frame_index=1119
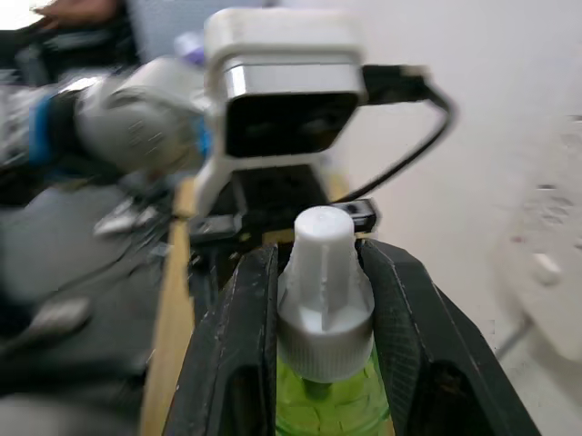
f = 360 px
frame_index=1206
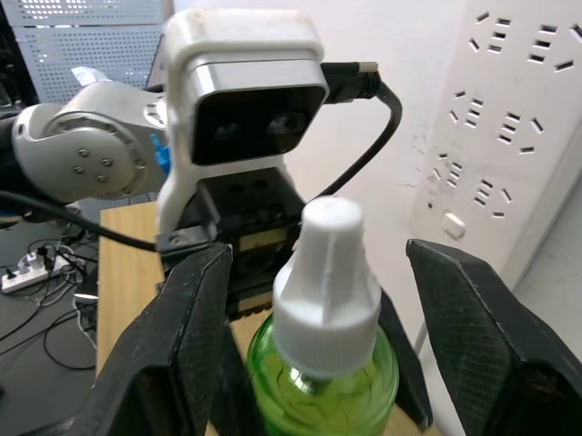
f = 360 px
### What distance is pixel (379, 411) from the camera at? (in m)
0.098m

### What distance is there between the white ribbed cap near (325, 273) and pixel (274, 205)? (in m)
0.066m

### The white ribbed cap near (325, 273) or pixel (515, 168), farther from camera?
pixel (515, 168)

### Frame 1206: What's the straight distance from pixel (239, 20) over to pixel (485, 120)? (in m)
0.151m

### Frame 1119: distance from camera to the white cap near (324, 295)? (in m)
0.081m

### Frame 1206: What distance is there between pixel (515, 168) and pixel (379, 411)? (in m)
0.148m

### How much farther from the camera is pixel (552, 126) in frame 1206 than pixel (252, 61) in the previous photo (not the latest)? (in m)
0.062m

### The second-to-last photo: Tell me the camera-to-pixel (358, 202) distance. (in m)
0.157m

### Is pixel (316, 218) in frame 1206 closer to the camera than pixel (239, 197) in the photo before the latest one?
yep

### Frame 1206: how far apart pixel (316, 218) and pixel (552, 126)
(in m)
0.146m

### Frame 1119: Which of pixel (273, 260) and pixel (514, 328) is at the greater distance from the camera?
pixel (514, 328)

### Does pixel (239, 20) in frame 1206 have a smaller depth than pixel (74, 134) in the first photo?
yep

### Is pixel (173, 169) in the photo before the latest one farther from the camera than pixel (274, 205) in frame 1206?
yep

